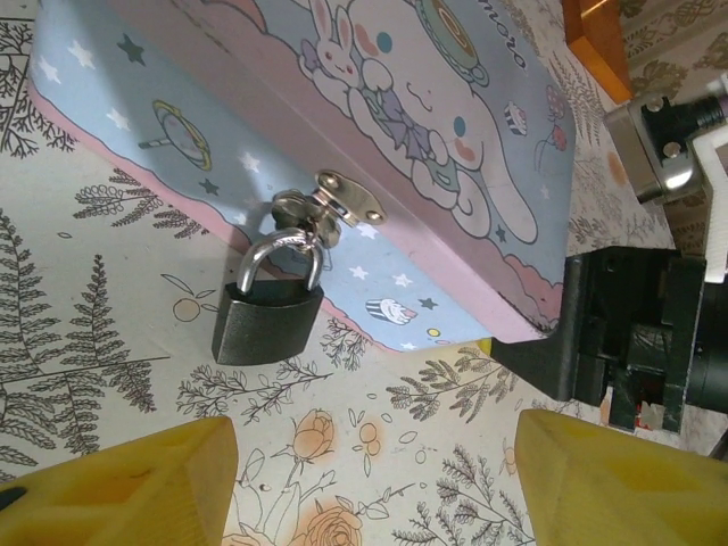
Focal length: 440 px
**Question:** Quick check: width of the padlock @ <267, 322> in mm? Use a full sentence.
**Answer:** Edge to edge, the padlock @ <267, 322> spans 31 mm.

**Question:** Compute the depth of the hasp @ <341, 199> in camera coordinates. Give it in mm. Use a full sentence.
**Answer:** Measured from the camera, the hasp @ <341, 199> is 117 mm away.

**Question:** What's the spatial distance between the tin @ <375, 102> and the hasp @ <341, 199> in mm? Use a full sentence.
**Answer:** Going straight from the tin @ <375, 102> to the hasp @ <341, 199> covers 27 mm.

